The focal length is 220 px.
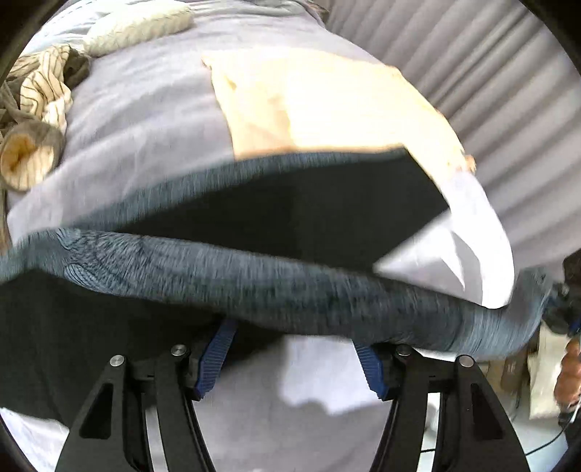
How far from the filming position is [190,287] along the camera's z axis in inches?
3.39

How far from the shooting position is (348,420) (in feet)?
0.50

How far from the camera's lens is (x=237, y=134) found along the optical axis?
0.722 feet

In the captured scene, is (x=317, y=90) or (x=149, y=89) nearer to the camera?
(x=149, y=89)

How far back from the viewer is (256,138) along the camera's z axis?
228 millimetres

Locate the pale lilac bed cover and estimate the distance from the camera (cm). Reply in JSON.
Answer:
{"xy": [145, 120], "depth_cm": 19.4}

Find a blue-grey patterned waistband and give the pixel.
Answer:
[275,279]

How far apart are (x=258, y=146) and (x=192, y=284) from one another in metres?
0.19

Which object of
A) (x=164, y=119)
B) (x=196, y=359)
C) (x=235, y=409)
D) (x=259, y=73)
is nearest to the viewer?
(x=196, y=359)

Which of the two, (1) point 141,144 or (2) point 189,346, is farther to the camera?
(1) point 141,144

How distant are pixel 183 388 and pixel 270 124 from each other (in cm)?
26.9

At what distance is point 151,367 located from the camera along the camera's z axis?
0.06 metres

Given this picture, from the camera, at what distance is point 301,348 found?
6.64 inches

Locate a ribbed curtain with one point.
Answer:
(490, 84)

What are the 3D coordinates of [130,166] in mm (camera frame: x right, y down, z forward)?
(-168, -82, 177)

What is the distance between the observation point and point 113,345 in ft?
0.39

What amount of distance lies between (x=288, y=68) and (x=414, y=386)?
457 millimetres

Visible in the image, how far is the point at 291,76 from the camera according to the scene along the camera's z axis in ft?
1.00

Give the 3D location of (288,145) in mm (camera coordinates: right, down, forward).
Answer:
(-4, -116, 240)

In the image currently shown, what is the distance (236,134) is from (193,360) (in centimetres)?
22.6

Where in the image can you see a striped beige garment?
(39,101)
